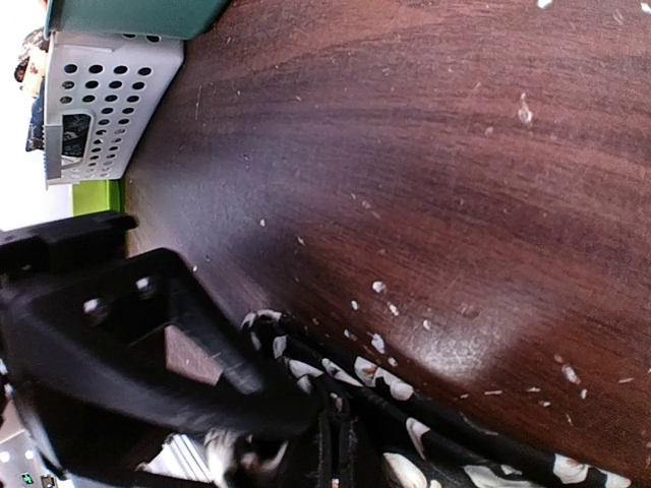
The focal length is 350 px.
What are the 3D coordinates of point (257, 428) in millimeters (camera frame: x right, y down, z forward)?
(-17, 45, 73)

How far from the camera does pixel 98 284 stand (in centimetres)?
8.5

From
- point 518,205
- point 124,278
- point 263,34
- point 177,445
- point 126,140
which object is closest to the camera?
point 518,205

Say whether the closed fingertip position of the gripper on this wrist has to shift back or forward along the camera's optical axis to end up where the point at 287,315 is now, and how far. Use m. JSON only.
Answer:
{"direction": "forward", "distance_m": 0.024}

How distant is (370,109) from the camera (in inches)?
3.34

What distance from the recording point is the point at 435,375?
3.00 inches

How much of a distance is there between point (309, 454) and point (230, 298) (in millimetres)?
91

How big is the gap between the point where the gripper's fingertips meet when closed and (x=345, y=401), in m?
0.01

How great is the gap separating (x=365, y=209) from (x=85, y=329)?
0.08m

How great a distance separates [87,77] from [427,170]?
19.5 cm

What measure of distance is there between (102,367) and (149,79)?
0.599 feet

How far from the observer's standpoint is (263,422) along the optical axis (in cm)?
7.4

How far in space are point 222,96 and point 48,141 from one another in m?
0.14

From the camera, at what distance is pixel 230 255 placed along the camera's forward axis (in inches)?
5.65

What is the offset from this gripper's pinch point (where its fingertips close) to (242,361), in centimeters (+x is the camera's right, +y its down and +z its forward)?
(-2.7, -2.1, 0.0)

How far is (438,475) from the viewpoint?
0.07 m

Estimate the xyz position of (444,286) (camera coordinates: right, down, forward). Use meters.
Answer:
(0.025, 0.010, 0.074)

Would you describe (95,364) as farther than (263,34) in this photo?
No

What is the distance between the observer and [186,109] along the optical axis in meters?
0.17

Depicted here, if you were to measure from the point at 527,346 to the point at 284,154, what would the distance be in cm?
9.1

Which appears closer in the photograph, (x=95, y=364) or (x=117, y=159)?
(x=95, y=364)

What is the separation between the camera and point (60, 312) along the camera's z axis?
68mm

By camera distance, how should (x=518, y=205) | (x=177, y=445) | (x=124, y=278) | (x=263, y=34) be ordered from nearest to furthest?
(x=518, y=205)
(x=124, y=278)
(x=263, y=34)
(x=177, y=445)

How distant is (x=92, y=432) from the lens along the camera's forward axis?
89mm

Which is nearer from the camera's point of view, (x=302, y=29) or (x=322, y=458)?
(x=322, y=458)

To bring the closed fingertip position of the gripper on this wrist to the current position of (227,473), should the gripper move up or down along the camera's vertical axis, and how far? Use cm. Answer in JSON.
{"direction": "down", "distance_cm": 1.9}

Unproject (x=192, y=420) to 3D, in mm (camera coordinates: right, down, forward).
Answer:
(-32, 42, 69)
